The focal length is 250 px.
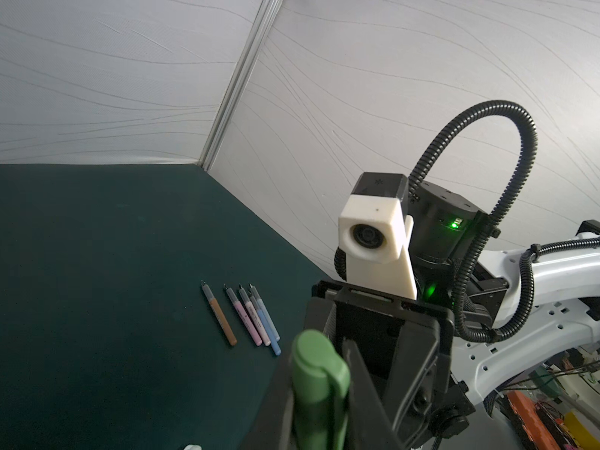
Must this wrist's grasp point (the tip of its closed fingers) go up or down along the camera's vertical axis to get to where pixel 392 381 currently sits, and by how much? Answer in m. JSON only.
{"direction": "down", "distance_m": 0.029}

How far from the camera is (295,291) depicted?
58.0 centimetres

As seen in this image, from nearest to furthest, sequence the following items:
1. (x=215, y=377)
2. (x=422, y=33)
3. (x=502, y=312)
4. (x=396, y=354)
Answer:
1. (x=396, y=354)
2. (x=502, y=312)
3. (x=215, y=377)
4. (x=422, y=33)

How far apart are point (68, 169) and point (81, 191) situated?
0.066m

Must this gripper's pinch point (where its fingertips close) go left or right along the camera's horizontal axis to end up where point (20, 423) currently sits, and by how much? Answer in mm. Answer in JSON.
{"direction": "left", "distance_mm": 251}

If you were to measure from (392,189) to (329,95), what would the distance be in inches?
24.20

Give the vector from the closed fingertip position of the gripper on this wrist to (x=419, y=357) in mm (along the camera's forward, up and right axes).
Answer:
(42, -20, 61)

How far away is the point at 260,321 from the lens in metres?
0.451

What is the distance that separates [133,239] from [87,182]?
0.160 metres

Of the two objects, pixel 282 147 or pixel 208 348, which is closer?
pixel 208 348

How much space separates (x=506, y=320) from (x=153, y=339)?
0.424 meters

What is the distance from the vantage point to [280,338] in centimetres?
46.0

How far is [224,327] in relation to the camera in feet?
1.346

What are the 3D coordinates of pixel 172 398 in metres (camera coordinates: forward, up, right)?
(0.315, -0.190, -0.149)

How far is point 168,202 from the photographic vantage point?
591 millimetres

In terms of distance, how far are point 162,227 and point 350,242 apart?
48.0 centimetres

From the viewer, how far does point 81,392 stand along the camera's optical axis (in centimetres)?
28.0

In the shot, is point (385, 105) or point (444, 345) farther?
point (385, 105)

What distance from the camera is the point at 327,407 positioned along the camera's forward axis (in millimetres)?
68

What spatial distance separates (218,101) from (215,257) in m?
0.465

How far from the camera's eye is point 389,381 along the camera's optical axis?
132 millimetres

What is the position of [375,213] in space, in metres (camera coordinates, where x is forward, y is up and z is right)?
(0.131, 0.006, 0.040)

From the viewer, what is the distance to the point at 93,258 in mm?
398

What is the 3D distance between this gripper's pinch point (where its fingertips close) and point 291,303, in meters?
0.459

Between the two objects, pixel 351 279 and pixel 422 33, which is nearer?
pixel 351 279

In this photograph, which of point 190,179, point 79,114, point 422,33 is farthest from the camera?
point 190,179

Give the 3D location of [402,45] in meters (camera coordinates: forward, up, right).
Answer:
(0.579, 0.406, 0.250)
